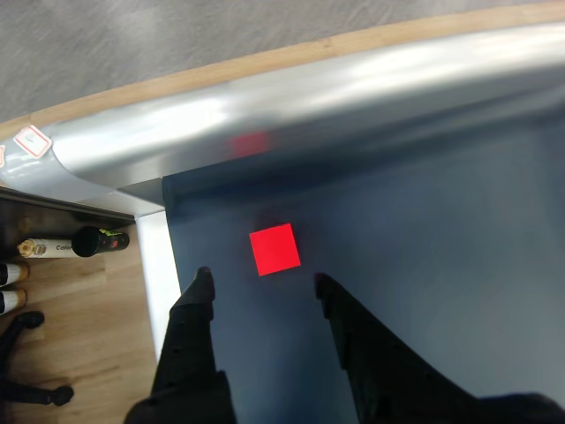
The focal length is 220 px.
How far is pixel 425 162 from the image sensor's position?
0.629 ft

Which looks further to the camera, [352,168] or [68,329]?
[68,329]

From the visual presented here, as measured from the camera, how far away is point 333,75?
3.88 inches

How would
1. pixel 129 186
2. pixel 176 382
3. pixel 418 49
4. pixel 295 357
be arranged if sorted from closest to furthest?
1. pixel 176 382
2. pixel 418 49
3. pixel 129 186
4. pixel 295 357

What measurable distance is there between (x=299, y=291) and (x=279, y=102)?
0.459 ft

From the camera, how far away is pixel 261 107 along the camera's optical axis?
0.322 feet

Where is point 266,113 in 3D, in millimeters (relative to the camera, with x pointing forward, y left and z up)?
(100, 5, 45)

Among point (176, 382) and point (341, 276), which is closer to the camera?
point (176, 382)

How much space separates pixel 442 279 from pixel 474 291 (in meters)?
0.03

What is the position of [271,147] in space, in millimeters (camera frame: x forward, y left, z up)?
(122, 3, 36)

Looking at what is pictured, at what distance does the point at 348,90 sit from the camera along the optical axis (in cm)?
10.1

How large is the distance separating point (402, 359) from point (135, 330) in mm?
1095

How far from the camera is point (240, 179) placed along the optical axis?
18.9 cm

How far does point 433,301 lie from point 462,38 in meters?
0.18

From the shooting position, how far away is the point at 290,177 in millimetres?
189

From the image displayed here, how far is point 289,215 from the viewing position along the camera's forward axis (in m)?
0.18

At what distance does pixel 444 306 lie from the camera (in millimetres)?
176

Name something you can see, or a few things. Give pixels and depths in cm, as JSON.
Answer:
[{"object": "red cube", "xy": [274, 249], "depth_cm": 15.1}]
